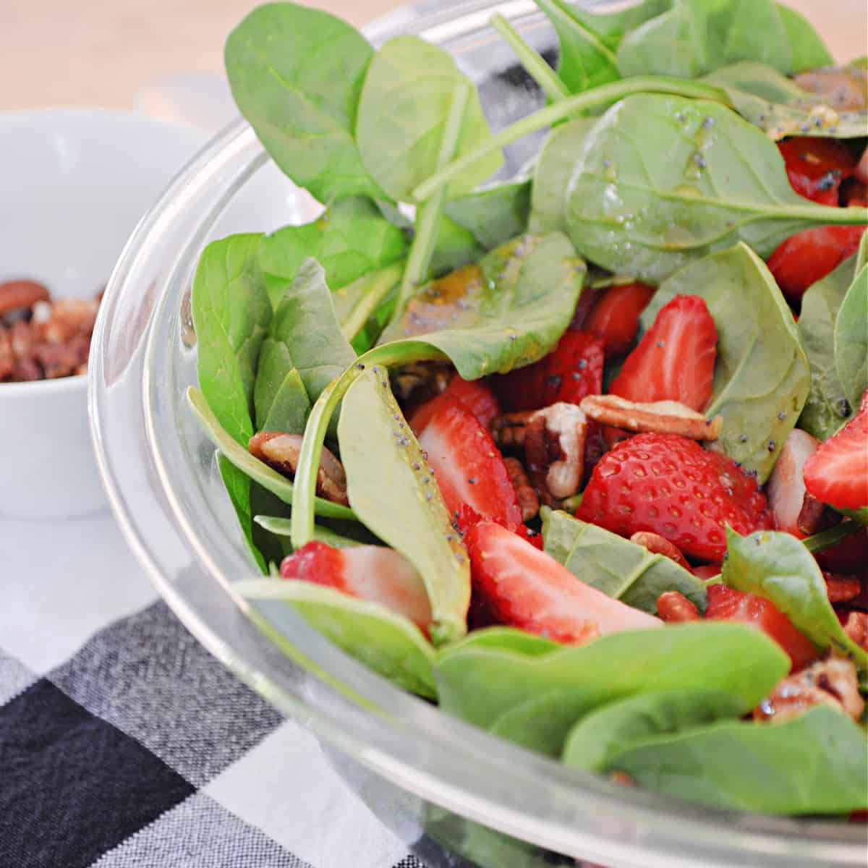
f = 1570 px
What distance is the whole strawberry half at pixel (673, 495) from the camera at in centimeters? Round it. Just the number. -> 27
What distance is the chopped pecan at pixel (650, 417) from the camera at in centimeters? Round it. Just the number. -> 29
What distance is the spinach leaf at pixel (603, 673) from the camera at in centimeters? Round it. Just the number. -> 22
What distance is the surface at (385, 86) from the camera at in centimeters? Round it. Just the number. -> 32
What distance is the surface at (821, 181) from the camera at in centimeters? Round it. Just the number. -> 33
What distance is the surface at (830, 224) from the camera at in centimeters? Round it. Just the number. -> 32
